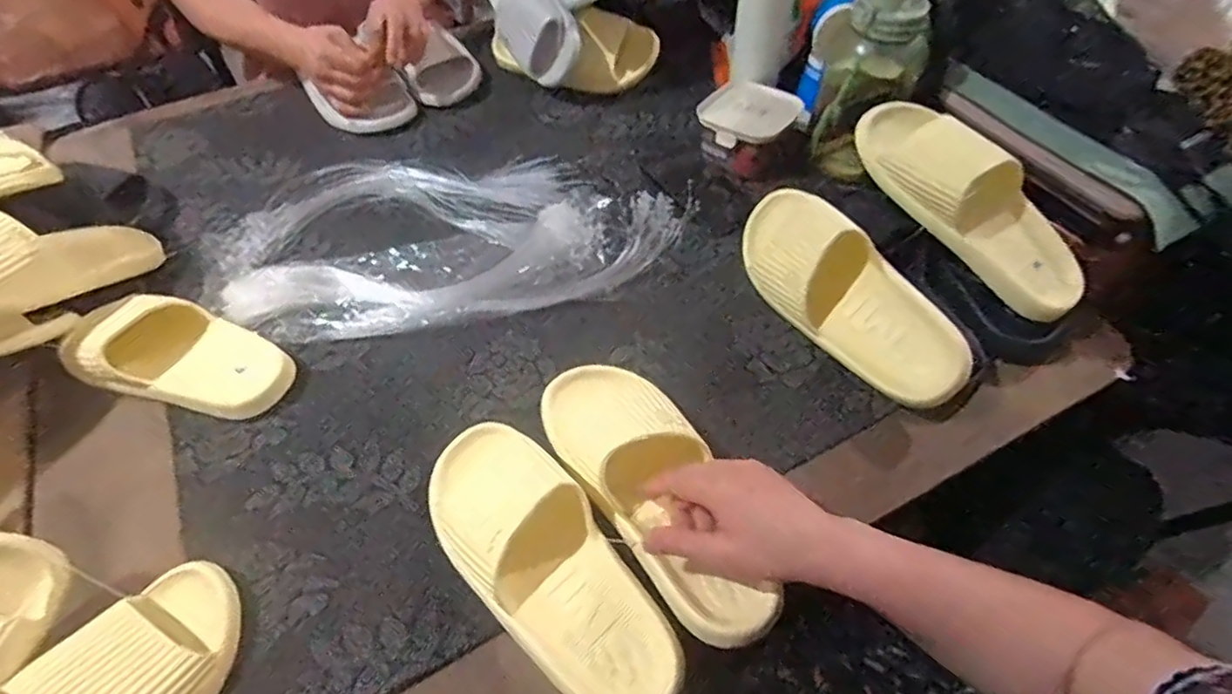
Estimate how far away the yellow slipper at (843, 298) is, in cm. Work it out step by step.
Edge pixels: (756, 205), (949, 399)
Actual size across the view ~ 26.3 cm
Size in the image = sqrt((949 - 756)**2 + (399 - 205)**2) = 274 px
Focal length ~ 640 px
Distance from the camera = focal length * actual size / size in the image = 640 * 26.3 / 274 = 61.4 cm
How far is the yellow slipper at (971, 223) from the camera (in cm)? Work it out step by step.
Edge pixels: (870, 109), (1080, 300)
Actual size across the view ~ 27.5 cm
Size in the image = sqrt((1080 - 870)**2 + (300 - 109)**2) = 284 px
Distance from the camera = focal length * actual size / size in the image = 640 * 27.5 / 284 = 62.0 cm
